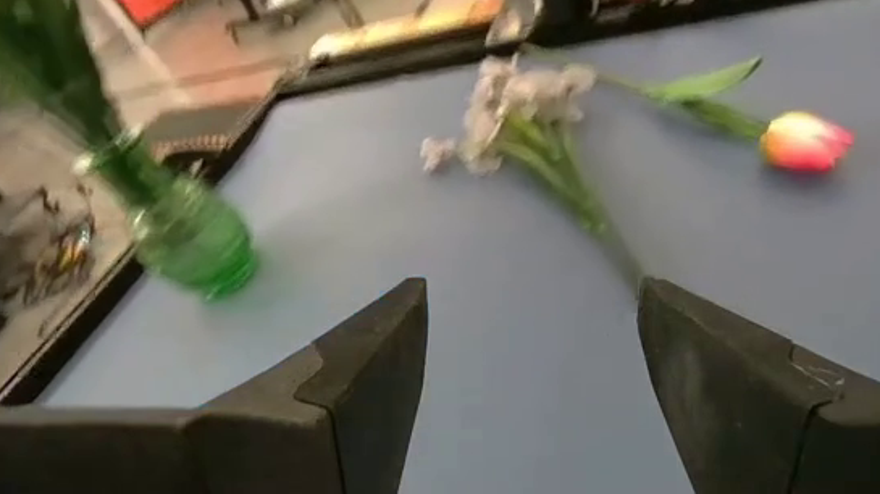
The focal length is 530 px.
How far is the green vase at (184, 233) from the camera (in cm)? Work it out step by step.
Actual size ≈ 13.7 cm
Opposite edges: (89, 153), (245, 284)
Size in pixels = √((245 − 89)² + (284 − 153)²) = 204 px
Distance from the camera = focal length × actual size / size in pixels = 530 × 13.7 / 204 = 35.6 cm
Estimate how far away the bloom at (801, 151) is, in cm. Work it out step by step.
Actual size ≈ 3.5 cm
Opposite edges: (793, 170), (817, 117)
Size in pixels = √((817 − 793)² + (170 − 117)²) = 58 px
Distance from the camera = focal length × actual size / size in pixels = 530 × 3.5 / 58 = 32.0 cm
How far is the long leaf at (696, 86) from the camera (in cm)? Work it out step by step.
Actual size ≈ 7.4 cm
Opposite edges: (653, 98), (753, 71)
Size in pixels = √((753 − 653)² + (98 − 71)²) = 104 px
Distance from the camera = focal length × actual size / size in pixels = 530 × 7.4 / 104 = 37.7 cm
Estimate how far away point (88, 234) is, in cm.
242.6
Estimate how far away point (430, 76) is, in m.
0.581
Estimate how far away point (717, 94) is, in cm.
39.5
